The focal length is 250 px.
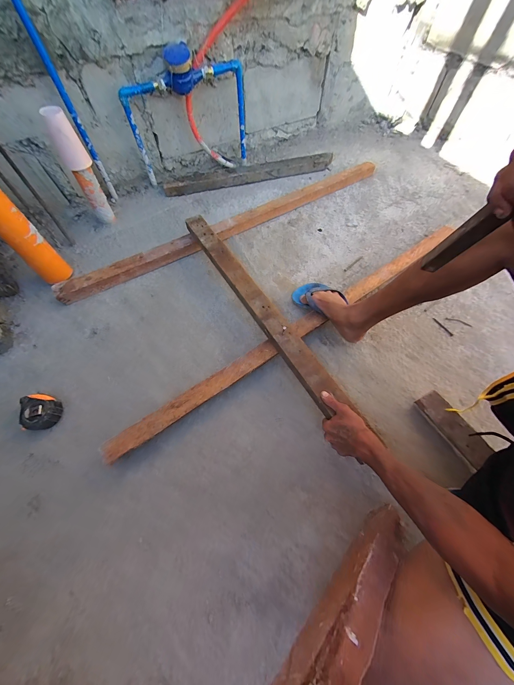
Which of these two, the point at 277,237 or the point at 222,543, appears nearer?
the point at 222,543

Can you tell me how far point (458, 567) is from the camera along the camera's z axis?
0.953ft

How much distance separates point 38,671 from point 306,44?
6.238ft

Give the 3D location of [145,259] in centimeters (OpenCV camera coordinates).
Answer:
(-37.5, -27.8, 82.4)

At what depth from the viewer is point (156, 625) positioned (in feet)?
1.499

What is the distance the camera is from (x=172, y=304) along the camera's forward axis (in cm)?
79.7

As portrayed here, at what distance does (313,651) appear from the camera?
0.239 m

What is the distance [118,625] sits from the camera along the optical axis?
0.463m

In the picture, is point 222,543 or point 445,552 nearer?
point 445,552

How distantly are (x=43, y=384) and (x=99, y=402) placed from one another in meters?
0.167

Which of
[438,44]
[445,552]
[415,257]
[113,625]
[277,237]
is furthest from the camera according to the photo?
[438,44]

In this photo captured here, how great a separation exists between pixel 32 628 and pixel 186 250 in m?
0.961

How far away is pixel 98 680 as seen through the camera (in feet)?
1.408

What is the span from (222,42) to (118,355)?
1122 mm

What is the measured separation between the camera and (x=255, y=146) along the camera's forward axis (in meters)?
1.136

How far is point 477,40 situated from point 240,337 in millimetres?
1519

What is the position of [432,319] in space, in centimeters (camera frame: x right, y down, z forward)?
(54.3, -7.1, 75.9)

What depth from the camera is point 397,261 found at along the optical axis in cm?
81.1

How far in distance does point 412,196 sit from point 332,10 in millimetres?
725

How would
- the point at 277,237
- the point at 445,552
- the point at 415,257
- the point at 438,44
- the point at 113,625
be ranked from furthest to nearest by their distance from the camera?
the point at 438,44
the point at 277,237
the point at 415,257
the point at 113,625
the point at 445,552

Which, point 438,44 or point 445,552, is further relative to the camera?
point 438,44

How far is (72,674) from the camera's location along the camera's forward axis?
430 mm

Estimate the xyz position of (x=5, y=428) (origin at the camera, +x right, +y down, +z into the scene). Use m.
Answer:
(-0.619, 0.213, 0.605)
